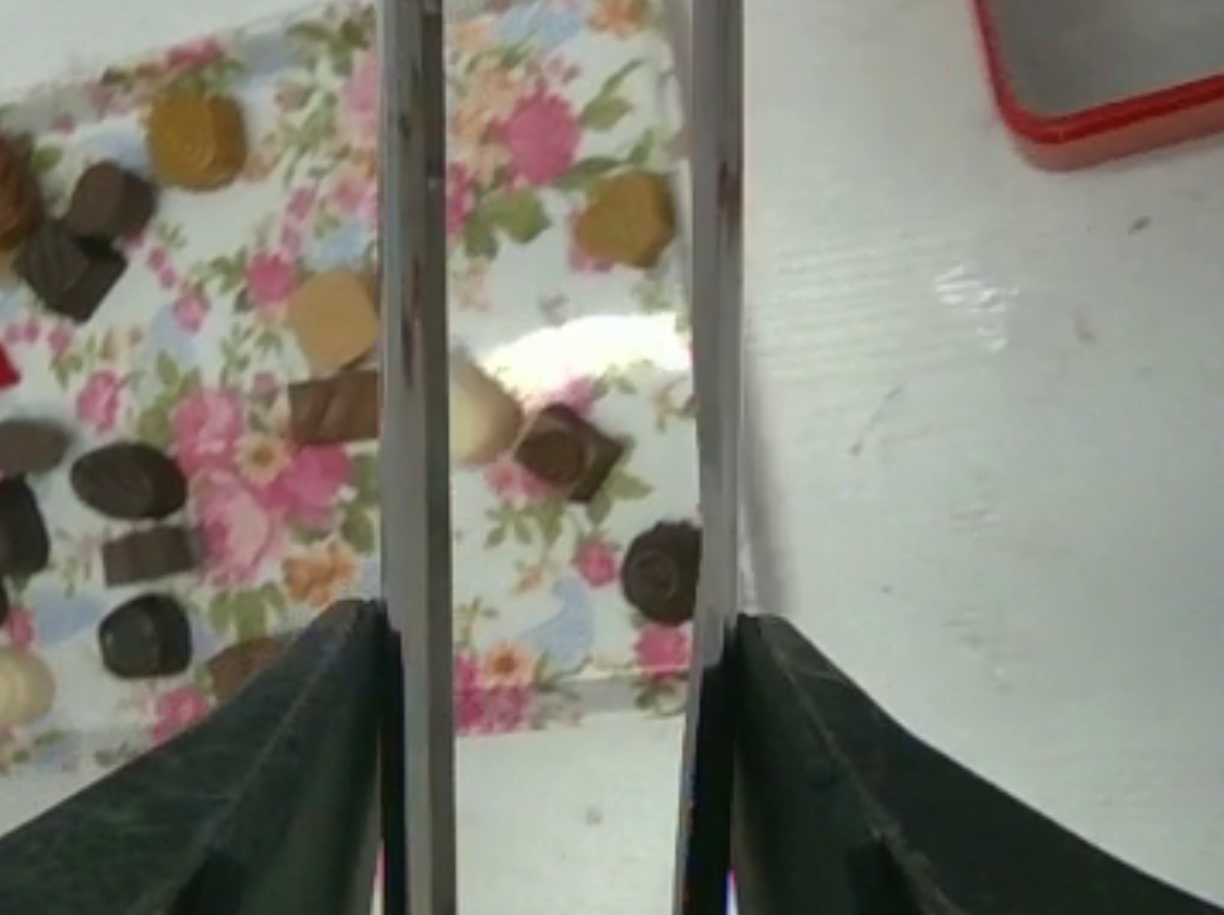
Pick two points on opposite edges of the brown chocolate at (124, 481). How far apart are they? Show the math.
Real size ≈ 3.6 cm
Endpoints: (70, 481), (183, 481)
Size in the image = 183 - 70 = 113 px
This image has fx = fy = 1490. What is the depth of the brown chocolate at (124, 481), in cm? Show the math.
Distance = focal length * real size / size in the image = 1490 * 3.6 / 113 = 47.5 cm
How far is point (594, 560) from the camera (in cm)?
42.4
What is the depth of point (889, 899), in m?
0.077
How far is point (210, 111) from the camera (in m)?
0.442
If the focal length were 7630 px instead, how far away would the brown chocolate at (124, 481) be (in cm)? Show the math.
Distance = focal length * real size / size in the image = 7630 * 3.6 / 113 = 243.1 cm
